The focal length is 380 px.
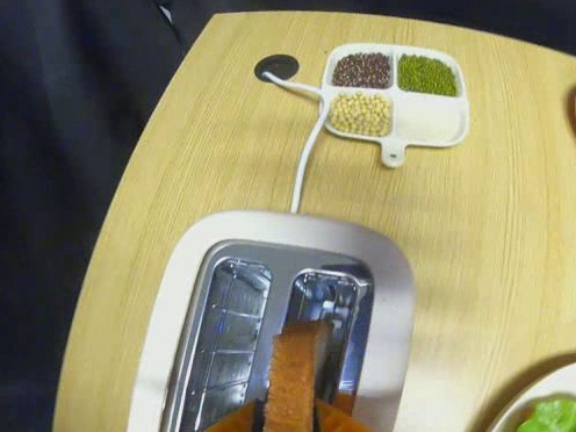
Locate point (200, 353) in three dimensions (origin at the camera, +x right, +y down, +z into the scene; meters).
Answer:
(-0.045, 0.078, 0.176)

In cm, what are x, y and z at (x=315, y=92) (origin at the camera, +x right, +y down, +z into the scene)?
(3.0, -16.1, 41.0)

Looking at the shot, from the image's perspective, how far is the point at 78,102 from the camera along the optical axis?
655mm

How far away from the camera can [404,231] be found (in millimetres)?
338

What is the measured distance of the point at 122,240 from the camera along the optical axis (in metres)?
0.394

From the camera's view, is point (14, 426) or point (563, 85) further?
point (14, 426)

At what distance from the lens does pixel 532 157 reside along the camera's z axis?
1.120 ft

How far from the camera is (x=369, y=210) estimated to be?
1.157ft

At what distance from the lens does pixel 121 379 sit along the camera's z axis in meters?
0.332

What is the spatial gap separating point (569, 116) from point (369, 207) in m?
0.292

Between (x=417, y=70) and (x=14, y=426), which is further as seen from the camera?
(x=14, y=426)

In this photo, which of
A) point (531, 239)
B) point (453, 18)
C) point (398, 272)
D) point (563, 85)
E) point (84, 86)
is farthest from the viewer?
point (84, 86)

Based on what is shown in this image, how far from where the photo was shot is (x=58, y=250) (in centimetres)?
71.2

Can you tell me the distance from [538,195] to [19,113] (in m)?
0.815

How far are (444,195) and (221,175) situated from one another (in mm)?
228

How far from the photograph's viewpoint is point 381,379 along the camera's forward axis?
0.488 ft

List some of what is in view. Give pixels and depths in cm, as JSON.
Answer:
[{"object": "worktop", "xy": [522, 264], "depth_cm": 30.3}, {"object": "divided tray", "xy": [436, 124], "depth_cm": 36.0}, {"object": "toaster", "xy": [185, 322], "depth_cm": 17.9}]

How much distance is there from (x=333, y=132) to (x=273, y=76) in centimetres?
13.6
